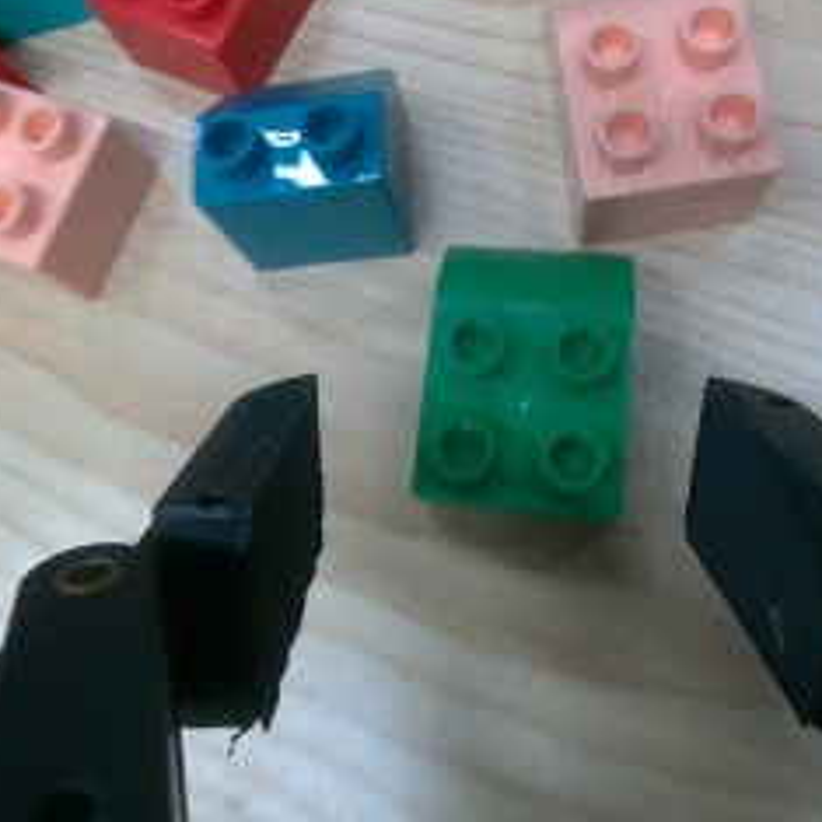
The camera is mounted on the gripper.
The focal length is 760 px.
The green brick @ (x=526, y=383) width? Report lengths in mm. 31
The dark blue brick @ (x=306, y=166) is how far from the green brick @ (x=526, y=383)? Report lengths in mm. 49
